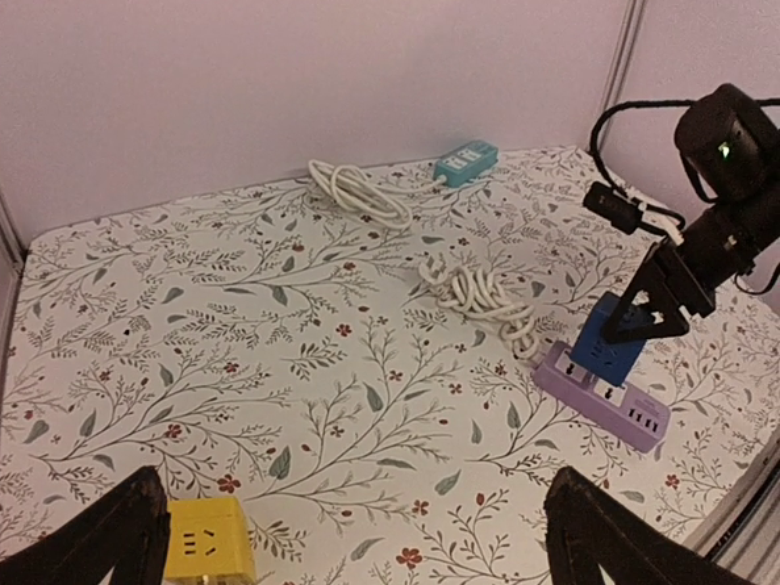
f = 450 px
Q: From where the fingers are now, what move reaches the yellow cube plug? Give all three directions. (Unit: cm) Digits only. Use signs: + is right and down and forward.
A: [-10.0, +18.8, +9.3]
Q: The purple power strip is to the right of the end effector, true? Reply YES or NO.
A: YES
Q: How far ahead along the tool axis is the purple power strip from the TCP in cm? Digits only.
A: 22.4
